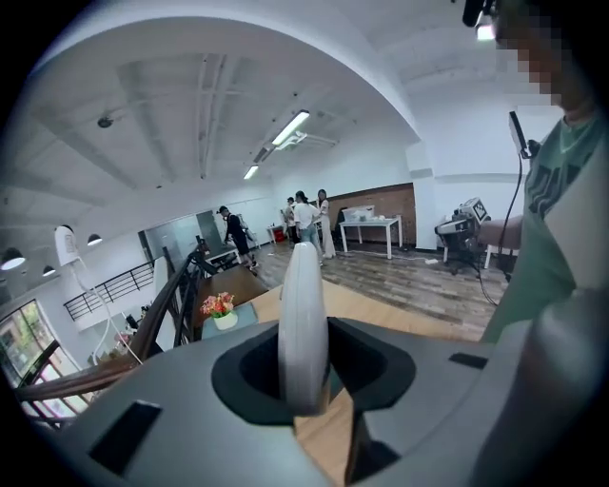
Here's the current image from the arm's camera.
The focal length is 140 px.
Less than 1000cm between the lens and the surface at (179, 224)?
Yes.

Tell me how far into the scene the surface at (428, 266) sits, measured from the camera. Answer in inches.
About 78.6in.

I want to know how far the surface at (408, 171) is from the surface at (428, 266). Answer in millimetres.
About 1832mm.

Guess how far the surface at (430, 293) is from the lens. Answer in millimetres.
About 1471mm.

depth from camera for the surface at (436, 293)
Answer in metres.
About 1.432m.

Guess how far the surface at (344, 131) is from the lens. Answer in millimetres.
About 2898mm.

